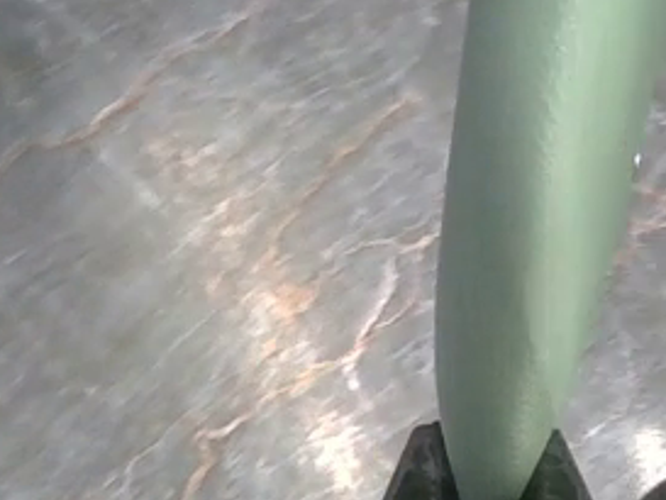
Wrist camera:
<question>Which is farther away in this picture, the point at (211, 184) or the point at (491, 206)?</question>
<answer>point at (211, 184)</answer>
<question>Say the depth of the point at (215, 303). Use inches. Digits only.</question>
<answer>11.8</answer>
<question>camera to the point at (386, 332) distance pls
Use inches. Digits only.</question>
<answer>12.7</answer>
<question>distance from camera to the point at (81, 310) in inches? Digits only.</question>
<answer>11.2</answer>
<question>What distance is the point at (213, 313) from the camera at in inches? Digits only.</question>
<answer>11.8</answer>
